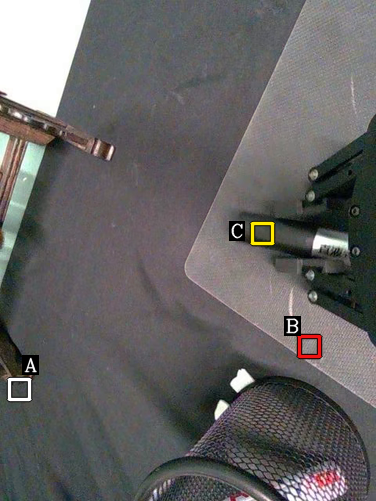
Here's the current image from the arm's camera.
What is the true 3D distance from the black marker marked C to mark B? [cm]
7.5 centimetres
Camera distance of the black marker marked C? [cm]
16.2 centimetres
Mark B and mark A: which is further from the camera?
mark A
